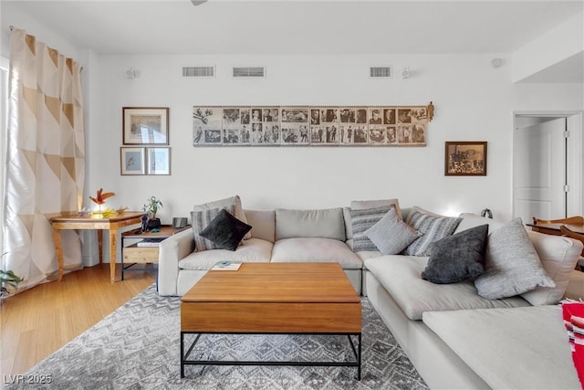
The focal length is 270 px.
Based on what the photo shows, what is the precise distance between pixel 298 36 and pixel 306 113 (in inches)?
36.0

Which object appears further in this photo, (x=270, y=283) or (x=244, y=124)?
(x=244, y=124)

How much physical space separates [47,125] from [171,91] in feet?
4.64

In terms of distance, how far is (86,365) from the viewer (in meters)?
1.61

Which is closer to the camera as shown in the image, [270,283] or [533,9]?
[270,283]

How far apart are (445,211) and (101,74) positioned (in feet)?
16.6

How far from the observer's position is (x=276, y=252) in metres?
2.74

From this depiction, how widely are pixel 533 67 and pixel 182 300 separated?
456 centimetres

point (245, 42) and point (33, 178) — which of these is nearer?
point (33, 178)

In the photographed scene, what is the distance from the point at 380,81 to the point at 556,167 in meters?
2.96

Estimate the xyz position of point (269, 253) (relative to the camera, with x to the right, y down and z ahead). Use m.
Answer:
(-0.23, 0.60, 2.75)

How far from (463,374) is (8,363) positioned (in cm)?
251

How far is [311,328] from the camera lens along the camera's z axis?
58.4 inches

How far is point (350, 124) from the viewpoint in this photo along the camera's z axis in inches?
144

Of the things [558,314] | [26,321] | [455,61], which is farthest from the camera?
[455,61]

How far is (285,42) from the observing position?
131 inches

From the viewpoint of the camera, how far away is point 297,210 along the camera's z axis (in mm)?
3471

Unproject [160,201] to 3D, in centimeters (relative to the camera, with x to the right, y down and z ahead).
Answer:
(-181, 9, 368)

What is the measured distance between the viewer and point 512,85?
3.64 m

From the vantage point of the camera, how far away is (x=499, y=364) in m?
1.01

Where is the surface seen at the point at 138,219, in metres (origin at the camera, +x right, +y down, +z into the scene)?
(-1.93, 0.31, 3.37)

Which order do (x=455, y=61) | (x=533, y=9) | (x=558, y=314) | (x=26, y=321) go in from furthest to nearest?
(x=455, y=61) → (x=533, y=9) → (x=26, y=321) → (x=558, y=314)

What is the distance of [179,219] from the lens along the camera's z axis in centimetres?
349
